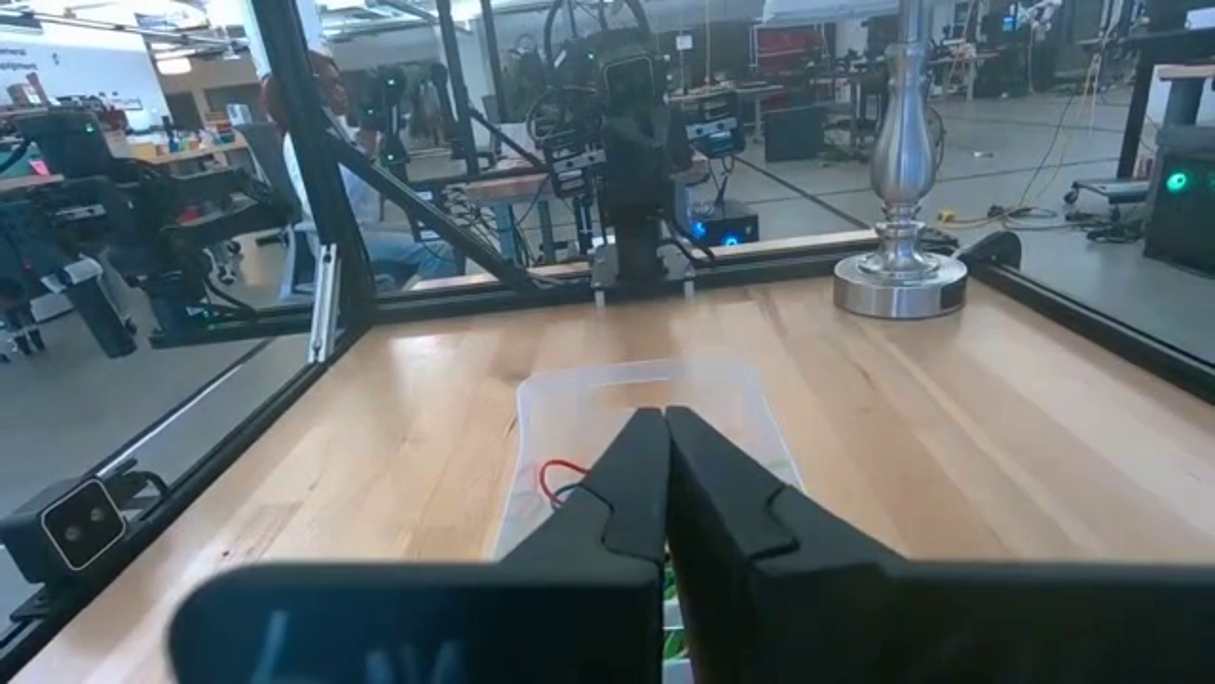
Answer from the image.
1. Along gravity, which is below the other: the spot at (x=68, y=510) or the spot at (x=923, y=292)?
The spot at (x=923, y=292).
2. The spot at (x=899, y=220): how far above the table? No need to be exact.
Approx. 84 mm.
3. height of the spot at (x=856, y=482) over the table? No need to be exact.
Approx. 0 mm.
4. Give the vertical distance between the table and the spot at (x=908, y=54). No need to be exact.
Approx. 238 mm.
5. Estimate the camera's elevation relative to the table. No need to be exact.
Approx. 242 mm.
